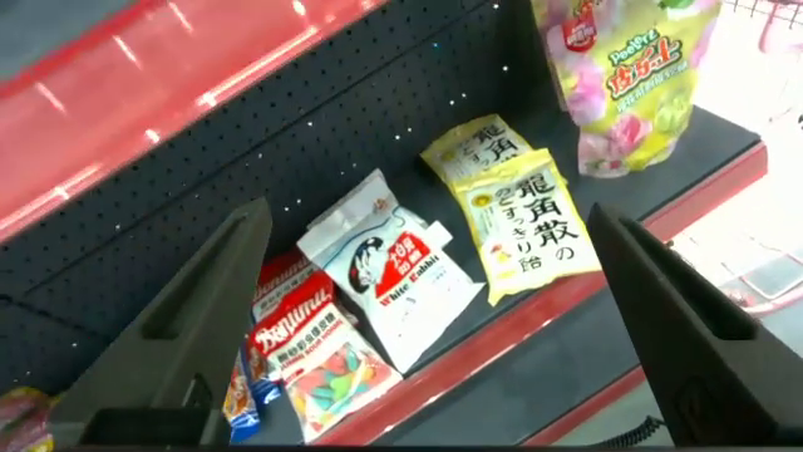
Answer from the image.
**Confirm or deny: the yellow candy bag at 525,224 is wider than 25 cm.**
nope

